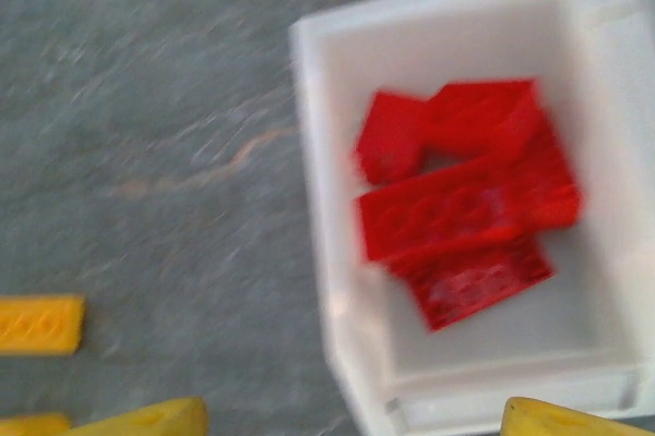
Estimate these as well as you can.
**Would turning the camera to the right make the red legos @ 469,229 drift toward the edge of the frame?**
no

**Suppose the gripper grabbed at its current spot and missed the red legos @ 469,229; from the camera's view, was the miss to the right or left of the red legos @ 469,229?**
left

